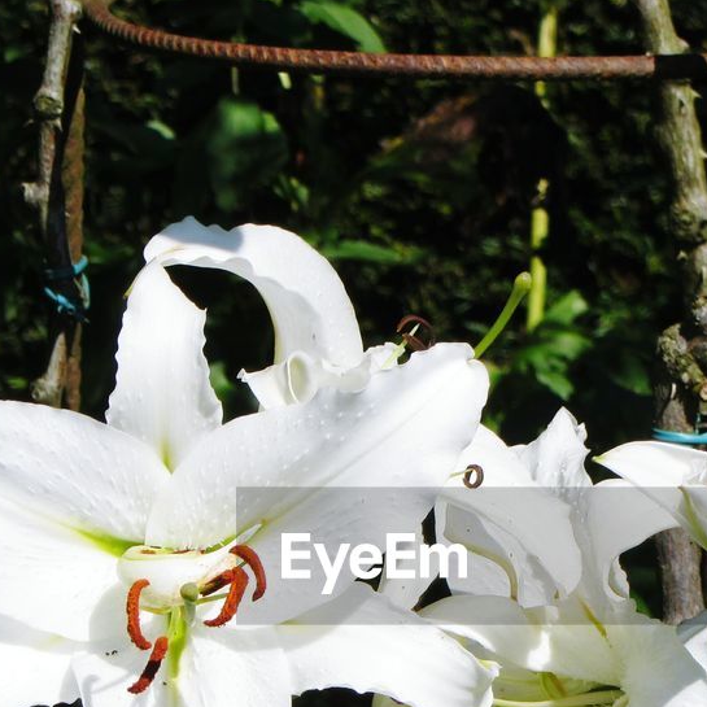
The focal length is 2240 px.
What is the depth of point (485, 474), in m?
0.72
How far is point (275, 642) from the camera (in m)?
0.69
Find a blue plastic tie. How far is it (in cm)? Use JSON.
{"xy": [703, 435], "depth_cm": 88.7}
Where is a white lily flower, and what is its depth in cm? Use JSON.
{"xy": [166, 577], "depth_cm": 68.8}
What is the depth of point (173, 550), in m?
0.70
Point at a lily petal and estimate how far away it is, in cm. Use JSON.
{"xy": [328, 471], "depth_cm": 68.2}
